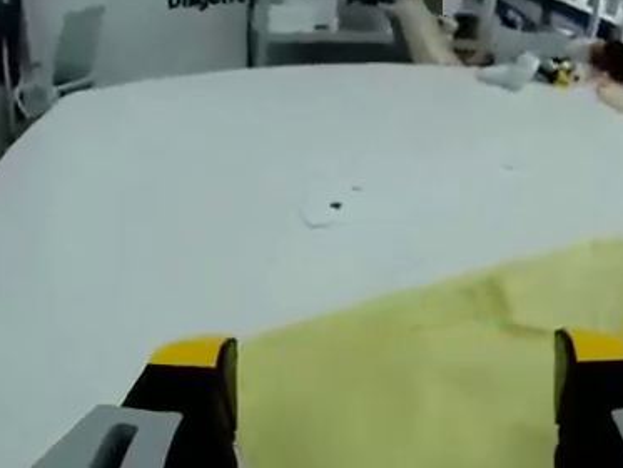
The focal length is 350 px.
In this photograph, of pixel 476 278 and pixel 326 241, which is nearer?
pixel 476 278

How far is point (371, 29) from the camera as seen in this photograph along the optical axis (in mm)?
2324

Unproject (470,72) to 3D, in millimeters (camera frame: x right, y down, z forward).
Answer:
(426, -442, 831)

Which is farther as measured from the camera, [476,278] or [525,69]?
[525,69]

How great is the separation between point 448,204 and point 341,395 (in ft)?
0.709

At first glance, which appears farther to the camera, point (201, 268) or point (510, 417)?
point (201, 268)

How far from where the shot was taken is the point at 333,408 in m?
0.159

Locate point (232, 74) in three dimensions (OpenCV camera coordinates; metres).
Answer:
(-0.187, -0.335, 0.711)

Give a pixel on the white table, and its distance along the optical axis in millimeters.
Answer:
[192,161], 383 millimeters

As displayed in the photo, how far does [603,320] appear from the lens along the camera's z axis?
0.175 m

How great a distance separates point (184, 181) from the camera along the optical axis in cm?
34.9

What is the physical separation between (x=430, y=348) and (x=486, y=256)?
0.366ft

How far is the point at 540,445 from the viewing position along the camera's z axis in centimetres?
12.6

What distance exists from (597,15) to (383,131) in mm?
3362

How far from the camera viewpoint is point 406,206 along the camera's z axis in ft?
1.022

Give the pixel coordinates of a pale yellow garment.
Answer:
[426,428]

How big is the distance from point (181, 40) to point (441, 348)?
2432 mm

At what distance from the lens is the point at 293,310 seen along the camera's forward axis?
0.733ft

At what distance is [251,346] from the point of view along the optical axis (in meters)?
0.197
